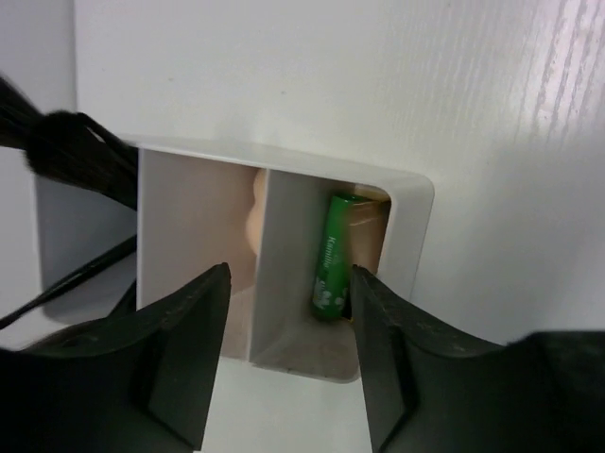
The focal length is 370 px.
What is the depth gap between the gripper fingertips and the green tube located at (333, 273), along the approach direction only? About 24 mm along the axis.
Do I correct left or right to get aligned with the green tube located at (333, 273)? That's right.
